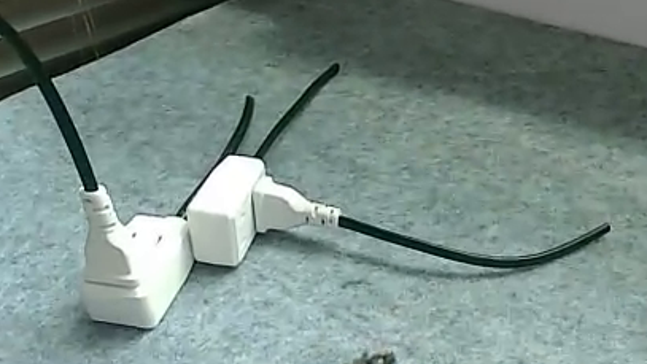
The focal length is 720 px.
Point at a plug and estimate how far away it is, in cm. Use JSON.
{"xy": [139, 261], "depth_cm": 26.9}
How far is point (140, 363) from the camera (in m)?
0.267
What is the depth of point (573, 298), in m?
0.287
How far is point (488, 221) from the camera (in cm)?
32.5
